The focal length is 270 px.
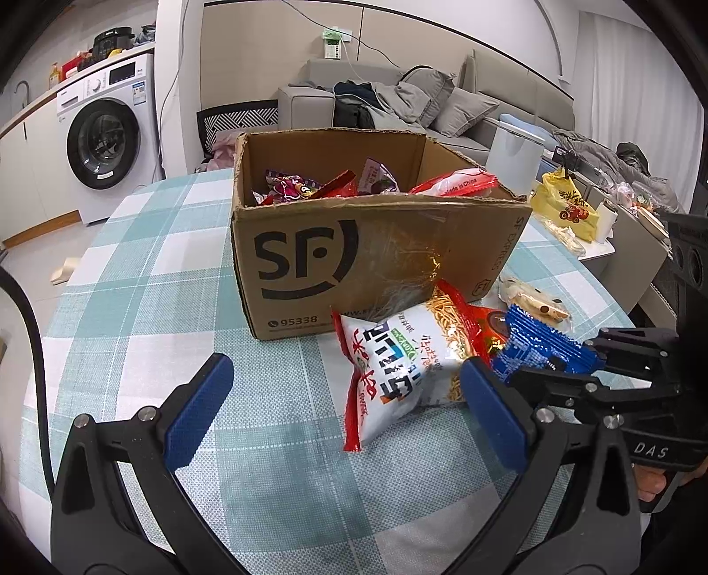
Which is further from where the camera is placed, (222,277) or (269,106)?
(269,106)

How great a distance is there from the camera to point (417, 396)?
0.534ft

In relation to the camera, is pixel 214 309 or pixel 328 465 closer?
pixel 328 465

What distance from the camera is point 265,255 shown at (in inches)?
6.35

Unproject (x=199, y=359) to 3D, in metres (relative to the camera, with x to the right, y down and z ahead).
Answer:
(-0.126, 0.070, 0.200)

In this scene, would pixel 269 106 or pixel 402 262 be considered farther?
pixel 269 106

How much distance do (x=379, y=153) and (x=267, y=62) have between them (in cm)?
186.9

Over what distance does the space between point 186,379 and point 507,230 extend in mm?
302

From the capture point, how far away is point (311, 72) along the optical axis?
58.64 inches

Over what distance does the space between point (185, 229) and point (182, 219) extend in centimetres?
3.6

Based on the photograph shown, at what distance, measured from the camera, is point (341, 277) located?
192 millimetres

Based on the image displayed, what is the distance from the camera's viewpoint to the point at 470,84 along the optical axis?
6.041ft

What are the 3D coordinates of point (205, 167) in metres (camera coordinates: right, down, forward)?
(-0.995, -0.778, 1.625)

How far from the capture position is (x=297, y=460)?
15.2cm

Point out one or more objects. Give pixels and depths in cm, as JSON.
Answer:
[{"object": "noodle snack bag", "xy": [398, 367], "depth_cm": 15.6}]

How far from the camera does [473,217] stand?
188mm

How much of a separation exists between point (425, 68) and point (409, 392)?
2129mm

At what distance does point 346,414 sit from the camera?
168 millimetres
